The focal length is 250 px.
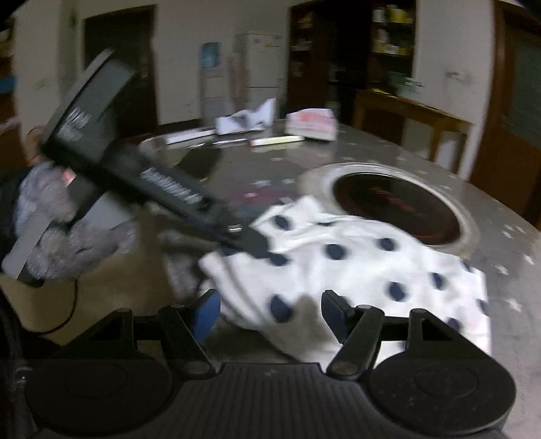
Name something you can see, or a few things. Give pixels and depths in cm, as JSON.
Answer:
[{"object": "grey fuzzy glove", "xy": [64, 236], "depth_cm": 13.0}]

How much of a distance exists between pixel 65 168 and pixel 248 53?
11.430 feet

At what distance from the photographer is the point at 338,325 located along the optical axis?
101 mm

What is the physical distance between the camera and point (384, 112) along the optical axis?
7.513 ft

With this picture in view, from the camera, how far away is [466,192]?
443 millimetres

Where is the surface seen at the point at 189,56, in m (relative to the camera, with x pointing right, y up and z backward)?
(-1.149, 2.508, -2.743)

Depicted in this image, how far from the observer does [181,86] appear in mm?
2961

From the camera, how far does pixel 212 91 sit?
3132mm

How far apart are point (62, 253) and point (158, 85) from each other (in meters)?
3.702

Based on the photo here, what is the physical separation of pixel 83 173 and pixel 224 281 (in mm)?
130

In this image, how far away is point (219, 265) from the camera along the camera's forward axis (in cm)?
17.8

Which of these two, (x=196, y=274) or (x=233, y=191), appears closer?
(x=196, y=274)

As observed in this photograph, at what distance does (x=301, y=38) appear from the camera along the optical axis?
2.968m

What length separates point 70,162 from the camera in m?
0.127

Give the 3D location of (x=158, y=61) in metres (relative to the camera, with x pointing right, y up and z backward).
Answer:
(-1.554, 2.399, -2.610)

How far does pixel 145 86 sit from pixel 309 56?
240.9cm

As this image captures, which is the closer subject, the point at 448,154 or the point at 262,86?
the point at 448,154

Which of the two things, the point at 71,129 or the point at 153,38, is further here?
the point at 153,38
